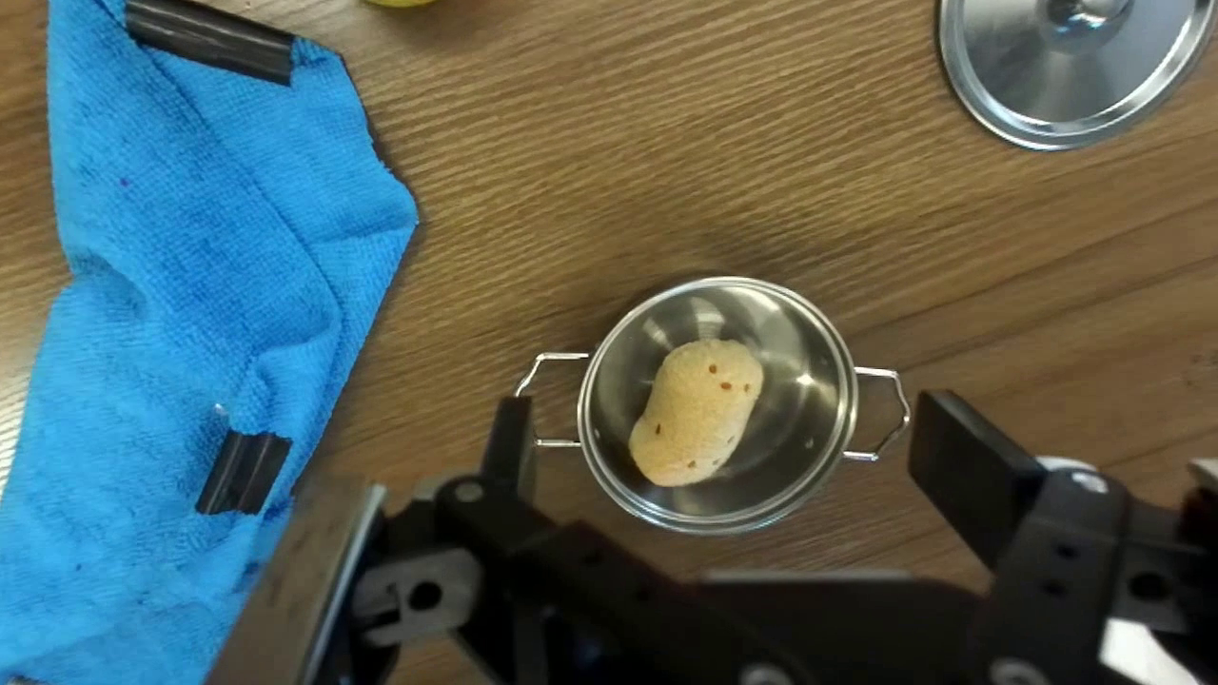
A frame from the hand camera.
The real width of the light brown plushy is roughly 3.8 cm.
The small steel pot is at a depth of 27.2 cm.
